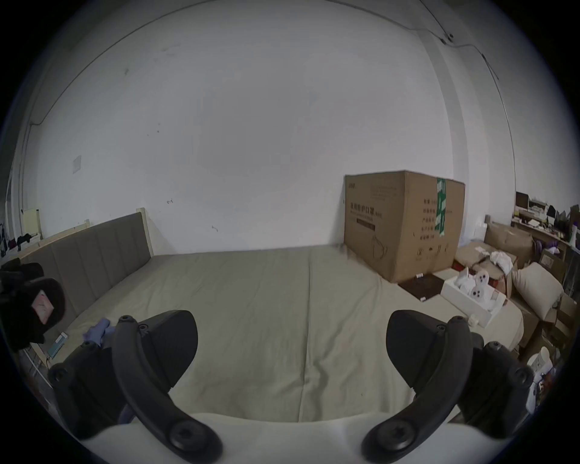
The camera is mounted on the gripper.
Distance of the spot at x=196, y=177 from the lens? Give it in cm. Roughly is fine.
~102 cm

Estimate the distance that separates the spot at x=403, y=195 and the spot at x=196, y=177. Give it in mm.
~1197 mm

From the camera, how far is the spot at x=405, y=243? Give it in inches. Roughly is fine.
~25 in

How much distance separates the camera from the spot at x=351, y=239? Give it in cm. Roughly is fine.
~112 cm

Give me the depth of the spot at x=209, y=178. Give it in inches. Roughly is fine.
~41 in

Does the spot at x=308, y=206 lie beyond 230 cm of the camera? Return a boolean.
false

